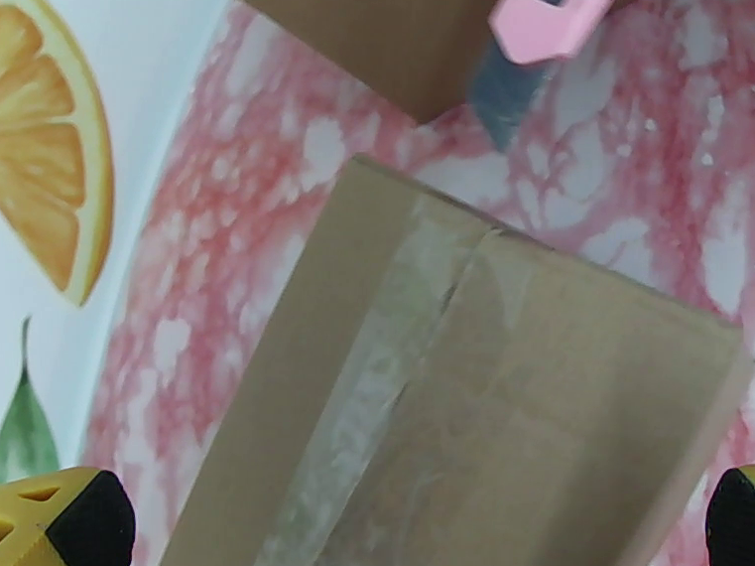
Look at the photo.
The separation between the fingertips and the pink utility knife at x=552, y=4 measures 12.1 centimetres.
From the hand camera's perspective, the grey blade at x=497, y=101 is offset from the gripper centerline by 2.4 centimetres up.
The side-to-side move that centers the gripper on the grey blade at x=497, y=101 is 3.1 centimetres to the right.
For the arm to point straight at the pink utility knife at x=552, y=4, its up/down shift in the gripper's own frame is 5.0 centimetres up.
